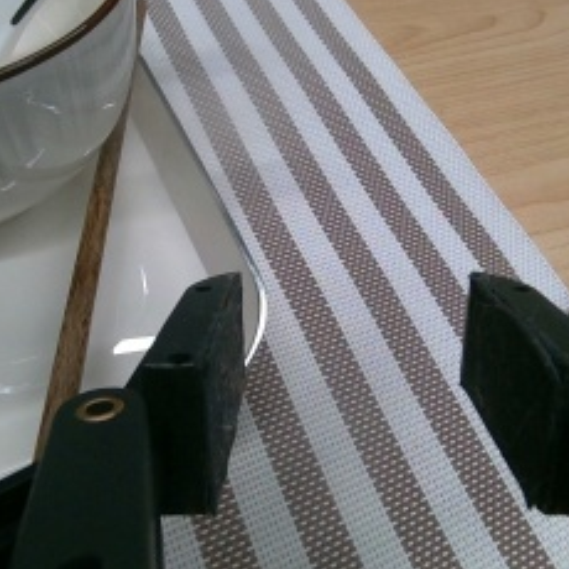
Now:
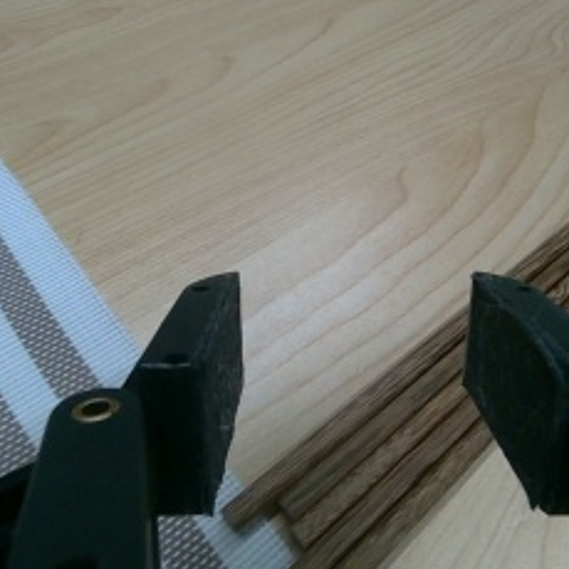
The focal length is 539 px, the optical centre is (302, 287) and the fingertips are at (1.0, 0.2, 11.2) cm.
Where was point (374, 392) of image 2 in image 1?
out of view
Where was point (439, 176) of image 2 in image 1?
out of view
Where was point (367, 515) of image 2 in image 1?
out of view
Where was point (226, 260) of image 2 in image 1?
[553, 154]
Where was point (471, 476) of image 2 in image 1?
out of view
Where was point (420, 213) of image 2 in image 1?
out of view
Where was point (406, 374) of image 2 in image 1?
out of view
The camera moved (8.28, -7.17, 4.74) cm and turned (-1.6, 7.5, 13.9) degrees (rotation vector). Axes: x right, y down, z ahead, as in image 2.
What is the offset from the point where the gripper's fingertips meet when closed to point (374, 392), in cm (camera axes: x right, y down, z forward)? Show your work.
Match in image 1: out of view, so can't triangulate
Depth by eye ≈ 15.6 cm
Right of the camera = (x - centre x) · depth / focal length = (374 - 302) · 15.6 / 539 = 2.1 cm
Down from the camera = (y - centre y) · depth / focal length = (392 - 287) · 15.6 / 539 = 3.0 cm
Offset = (right, down, depth) - fingertips = (2.1, 3.0, 15.6) - (1.0, 0.2, 11.2) = (1.1, 2.8, 4.4) cm
Would closing now pinch that exact spot? no
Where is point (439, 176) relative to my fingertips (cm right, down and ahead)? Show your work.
Match in image 1: out of view, so can't triangulate
Depth by eye ≈ 21.8 cm
Right of the camera = (x - centre x) · depth / focal length = (439 - 302) · 21.8 / 539 = 5.5 cm
Down from the camera = (y - centre y) · depth / focal length = (176 - 287) · 21.8 / 539 = -4.5 cm
Offset = (right, down, depth) - fingertips = (5.5, -4.5, 21.8) - (1.0, 0.2, 11.2) = (4.5, -4.7, 10.6) cm
Would closing now pinch that exact spot? no
